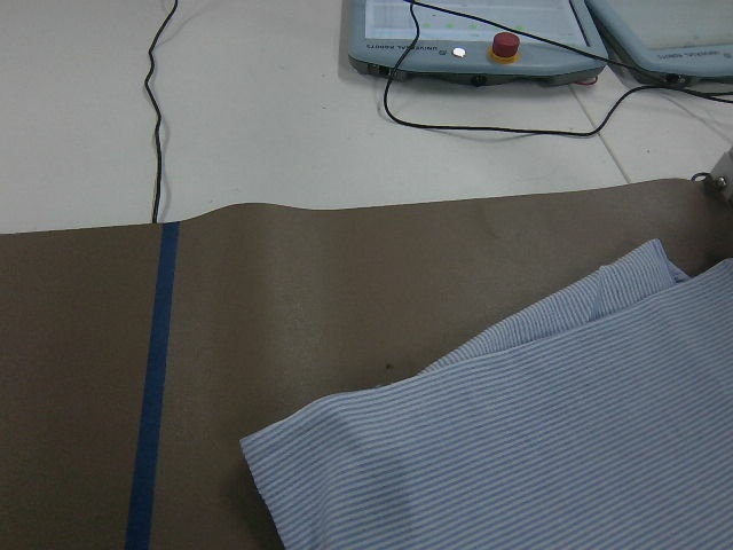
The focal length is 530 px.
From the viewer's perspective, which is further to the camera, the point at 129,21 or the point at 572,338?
the point at 129,21

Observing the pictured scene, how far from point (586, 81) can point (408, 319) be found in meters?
0.482

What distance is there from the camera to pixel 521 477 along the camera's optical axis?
9.73 inches

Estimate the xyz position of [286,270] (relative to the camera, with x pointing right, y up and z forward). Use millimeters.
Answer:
(-47, 4, 314)

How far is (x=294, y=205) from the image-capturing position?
495 mm

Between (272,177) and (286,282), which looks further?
(272,177)

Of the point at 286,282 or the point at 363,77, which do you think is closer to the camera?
the point at 286,282

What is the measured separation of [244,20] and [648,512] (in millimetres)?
685

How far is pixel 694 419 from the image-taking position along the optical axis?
268mm

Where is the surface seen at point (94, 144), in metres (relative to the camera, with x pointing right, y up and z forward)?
(-0.274, 0.134, 0.536)

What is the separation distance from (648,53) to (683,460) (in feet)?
1.736

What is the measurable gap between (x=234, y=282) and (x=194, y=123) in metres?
0.319

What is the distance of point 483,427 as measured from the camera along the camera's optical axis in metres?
0.259

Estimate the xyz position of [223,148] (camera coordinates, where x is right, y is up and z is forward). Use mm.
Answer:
(-145, 131, 538)

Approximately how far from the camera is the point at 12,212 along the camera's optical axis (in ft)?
1.572

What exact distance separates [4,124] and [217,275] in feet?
1.338

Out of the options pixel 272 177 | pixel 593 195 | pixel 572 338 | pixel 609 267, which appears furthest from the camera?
pixel 272 177

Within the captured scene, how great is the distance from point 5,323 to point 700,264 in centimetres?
40.9

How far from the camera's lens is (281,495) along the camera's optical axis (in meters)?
0.229

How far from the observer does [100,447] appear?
0.818 ft

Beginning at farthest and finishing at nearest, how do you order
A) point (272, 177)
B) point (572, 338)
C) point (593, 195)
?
point (272, 177)
point (593, 195)
point (572, 338)

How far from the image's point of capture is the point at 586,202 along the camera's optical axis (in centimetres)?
35.9

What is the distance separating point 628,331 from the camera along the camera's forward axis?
298 millimetres
